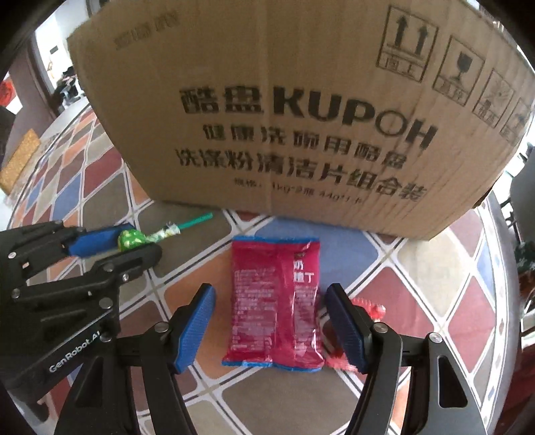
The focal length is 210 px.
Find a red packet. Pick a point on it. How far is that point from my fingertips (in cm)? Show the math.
Where the fingertips would meet: pixel (272, 287), depth ≈ 12.9 cm
Red packet: pixel (275, 305), depth ≈ 10.5 cm
Ahead = object depth - fingertip depth = 10.5 - 12.9 = -2.4 cm
Right of the fingertips ≈ 0.2 cm
Down from the fingertips ≈ 0.3 cm
Total distance = √(ahead² + right² + down²) = √((-2.4)² + 0.2² + 0.3²) = 2.4 cm
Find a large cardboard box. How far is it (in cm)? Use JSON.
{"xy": [301, 100], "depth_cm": 6.1}
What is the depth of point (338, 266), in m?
0.13
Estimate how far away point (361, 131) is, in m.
0.07
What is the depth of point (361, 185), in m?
0.09
